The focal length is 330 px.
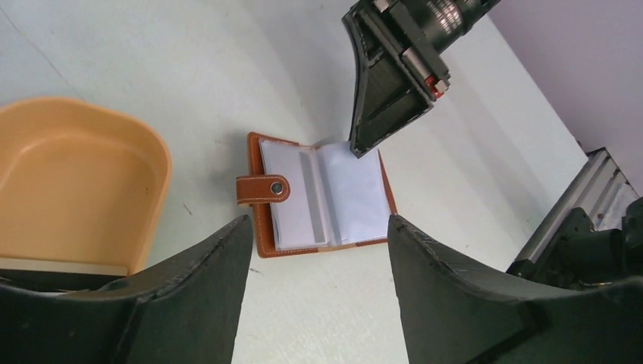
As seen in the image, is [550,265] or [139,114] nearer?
[139,114]

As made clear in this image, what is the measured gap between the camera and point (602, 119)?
1.964 feet

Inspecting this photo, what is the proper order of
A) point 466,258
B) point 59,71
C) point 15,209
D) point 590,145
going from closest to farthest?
point 466,258
point 15,209
point 59,71
point 590,145

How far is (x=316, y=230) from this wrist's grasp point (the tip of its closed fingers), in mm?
135

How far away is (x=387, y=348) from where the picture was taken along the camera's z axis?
0.944 feet

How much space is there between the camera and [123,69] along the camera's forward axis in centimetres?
27.2

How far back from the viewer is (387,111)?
0.924 ft

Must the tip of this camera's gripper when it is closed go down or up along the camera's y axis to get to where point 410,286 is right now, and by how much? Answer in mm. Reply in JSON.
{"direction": "down", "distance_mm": 18}

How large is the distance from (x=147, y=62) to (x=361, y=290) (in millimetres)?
277

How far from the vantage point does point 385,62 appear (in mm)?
263

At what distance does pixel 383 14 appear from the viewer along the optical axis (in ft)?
0.80

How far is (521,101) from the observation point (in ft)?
1.78

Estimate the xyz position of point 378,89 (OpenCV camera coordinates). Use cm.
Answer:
(4.7, -7.9, 27.3)

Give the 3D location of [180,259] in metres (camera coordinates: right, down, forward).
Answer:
(-0.041, 0.022, 0.094)

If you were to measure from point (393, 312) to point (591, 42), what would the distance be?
1.966 ft

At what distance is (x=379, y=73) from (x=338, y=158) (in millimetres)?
91

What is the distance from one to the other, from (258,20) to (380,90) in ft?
0.57

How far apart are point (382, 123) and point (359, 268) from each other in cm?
13.4

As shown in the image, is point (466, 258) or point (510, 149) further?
point (510, 149)

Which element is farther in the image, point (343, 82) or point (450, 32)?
point (343, 82)

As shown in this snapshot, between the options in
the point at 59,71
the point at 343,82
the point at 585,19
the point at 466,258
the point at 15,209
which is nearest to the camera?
the point at 466,258

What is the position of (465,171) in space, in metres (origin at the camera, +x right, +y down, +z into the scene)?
(0.182, -0.016, 0.416)

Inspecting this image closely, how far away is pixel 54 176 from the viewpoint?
0.22 meters

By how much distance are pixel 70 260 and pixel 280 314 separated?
0.15 meters

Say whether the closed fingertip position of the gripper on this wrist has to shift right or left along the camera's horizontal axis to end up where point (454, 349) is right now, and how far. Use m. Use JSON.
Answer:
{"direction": "right", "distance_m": 0.032}

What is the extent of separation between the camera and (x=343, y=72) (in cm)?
38.3

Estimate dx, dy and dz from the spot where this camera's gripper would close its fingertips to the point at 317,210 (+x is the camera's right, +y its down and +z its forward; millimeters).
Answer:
(-4, 7, 145)
